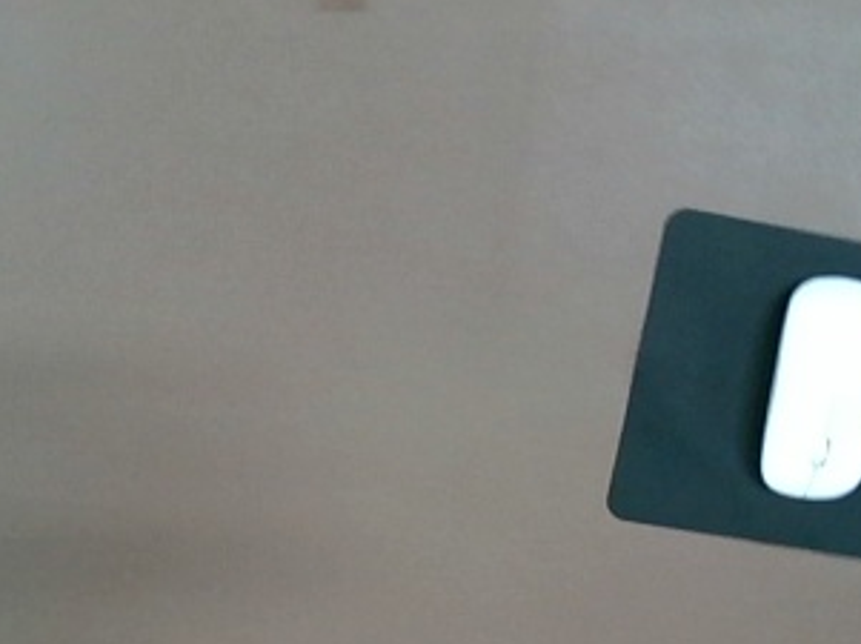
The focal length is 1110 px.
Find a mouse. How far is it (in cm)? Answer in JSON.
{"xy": [830, 387], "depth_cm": 55.2}
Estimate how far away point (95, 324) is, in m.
0.553
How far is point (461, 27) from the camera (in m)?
0.530
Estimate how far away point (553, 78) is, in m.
0.536
